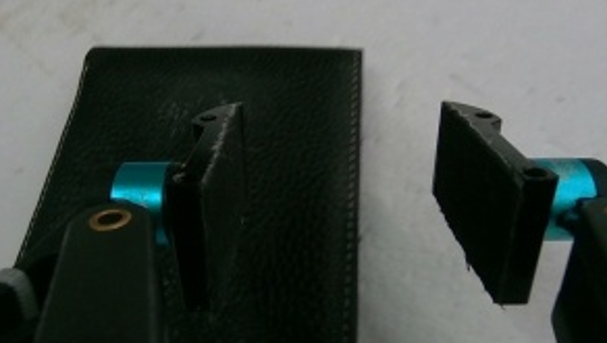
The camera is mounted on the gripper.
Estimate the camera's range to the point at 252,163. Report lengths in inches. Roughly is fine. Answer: 6
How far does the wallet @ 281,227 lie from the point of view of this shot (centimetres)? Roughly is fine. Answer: 13
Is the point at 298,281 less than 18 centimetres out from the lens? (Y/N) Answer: Y
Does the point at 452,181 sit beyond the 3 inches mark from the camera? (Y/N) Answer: Y
